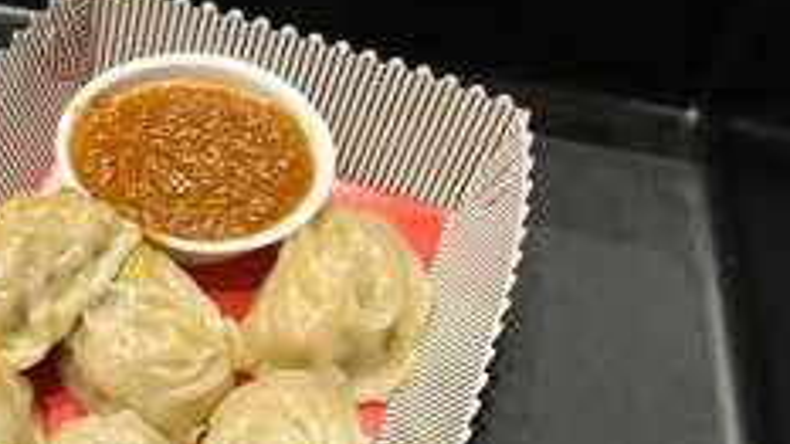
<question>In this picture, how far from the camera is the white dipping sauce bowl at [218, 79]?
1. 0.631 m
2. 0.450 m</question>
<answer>2. 0.450 m</answer>
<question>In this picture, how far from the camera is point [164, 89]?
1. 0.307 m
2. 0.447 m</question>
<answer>2. 0.447 m</answer>
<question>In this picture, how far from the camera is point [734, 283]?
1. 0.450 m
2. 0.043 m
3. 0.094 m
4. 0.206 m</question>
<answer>1. 0.450 m</answer>
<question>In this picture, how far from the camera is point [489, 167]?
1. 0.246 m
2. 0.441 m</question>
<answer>2. 0.441 m</answer>
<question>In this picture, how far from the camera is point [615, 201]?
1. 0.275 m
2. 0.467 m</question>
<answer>2. 0.467 m</answer>
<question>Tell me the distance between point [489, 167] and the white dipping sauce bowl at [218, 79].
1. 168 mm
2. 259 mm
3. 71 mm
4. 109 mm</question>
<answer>3. 71 mm</answer>
